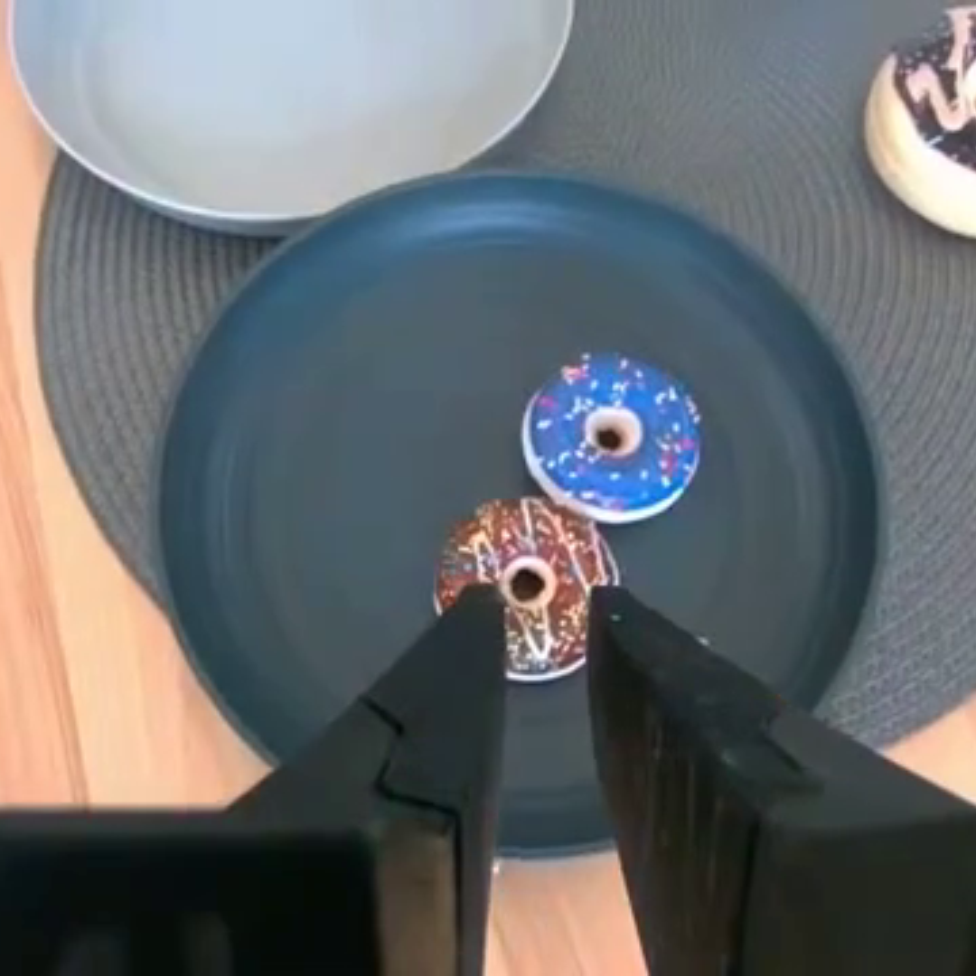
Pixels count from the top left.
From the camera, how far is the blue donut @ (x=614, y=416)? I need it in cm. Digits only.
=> 24.7
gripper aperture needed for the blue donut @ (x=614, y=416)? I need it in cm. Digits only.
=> 4.9
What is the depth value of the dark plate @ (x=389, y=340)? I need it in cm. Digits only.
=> 26.8
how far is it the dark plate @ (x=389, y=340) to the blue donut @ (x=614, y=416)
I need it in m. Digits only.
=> 0.073
